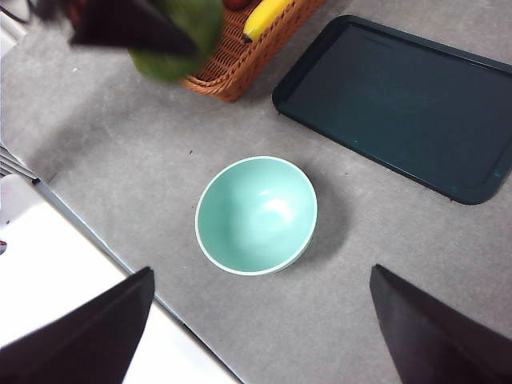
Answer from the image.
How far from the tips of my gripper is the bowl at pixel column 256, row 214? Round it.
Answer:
11 in
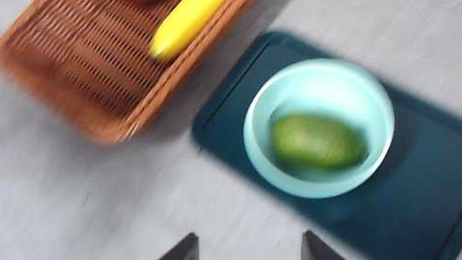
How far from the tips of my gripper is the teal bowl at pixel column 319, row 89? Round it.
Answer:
11 in
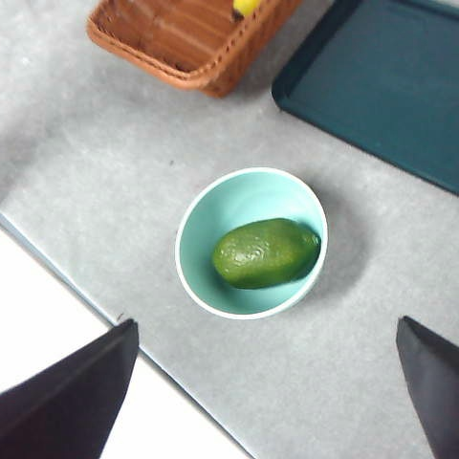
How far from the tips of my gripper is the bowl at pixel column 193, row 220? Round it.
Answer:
9 in
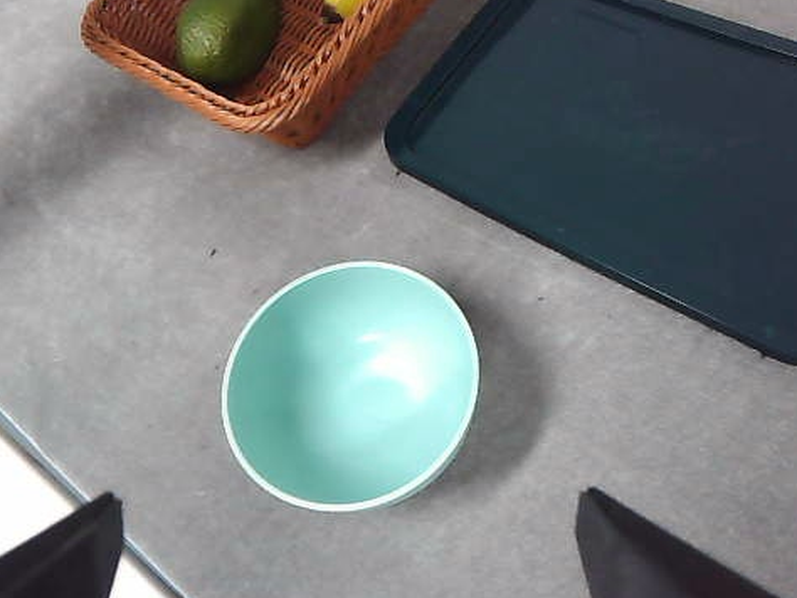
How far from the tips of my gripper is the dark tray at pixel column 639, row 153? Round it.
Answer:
13 in
